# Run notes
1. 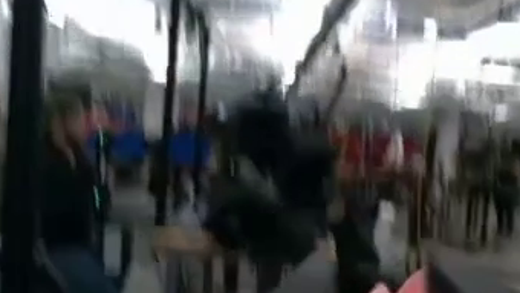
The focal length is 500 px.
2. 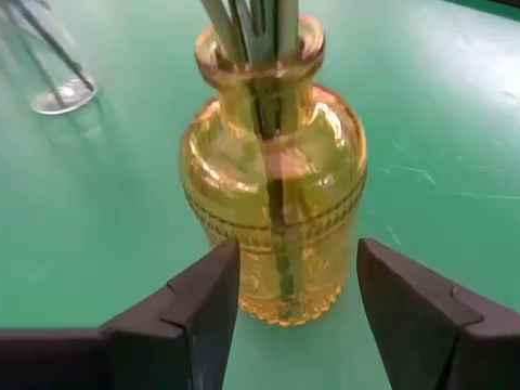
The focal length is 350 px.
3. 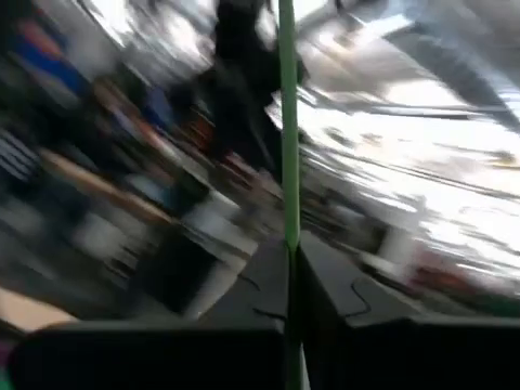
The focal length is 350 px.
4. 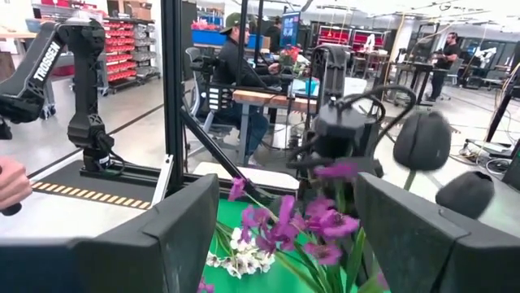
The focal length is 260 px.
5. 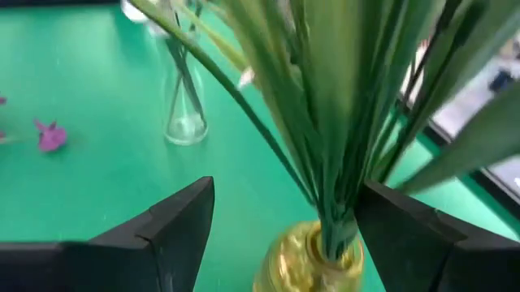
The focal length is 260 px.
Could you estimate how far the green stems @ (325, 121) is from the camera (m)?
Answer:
approx. 0.09 metres
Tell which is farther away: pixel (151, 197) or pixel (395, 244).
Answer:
pixel (151, 197)
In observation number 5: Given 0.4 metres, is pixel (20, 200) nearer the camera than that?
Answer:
yes
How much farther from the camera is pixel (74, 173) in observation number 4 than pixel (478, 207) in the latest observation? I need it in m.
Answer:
0.42 metres
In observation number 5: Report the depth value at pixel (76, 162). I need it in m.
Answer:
approx. 0.30 metres
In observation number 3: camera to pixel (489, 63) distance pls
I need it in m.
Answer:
approx. 2.90 metres
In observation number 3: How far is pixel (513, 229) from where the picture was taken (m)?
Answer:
approx. 3.51 metres
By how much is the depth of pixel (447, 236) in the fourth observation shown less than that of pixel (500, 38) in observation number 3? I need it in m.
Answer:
2.73 metres
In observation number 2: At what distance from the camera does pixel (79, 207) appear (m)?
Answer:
approx. 0.24 metres
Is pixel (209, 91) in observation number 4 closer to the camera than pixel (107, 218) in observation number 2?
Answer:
no
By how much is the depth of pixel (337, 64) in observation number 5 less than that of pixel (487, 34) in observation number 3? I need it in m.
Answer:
2.70 metres
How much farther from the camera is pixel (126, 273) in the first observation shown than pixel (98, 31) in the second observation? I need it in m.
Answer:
1.88 metres
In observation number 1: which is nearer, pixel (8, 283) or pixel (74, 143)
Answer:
pixel (8, 283)
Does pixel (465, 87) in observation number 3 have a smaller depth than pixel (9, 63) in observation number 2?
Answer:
no
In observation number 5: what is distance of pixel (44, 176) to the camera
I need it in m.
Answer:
approx. 0.29 metres
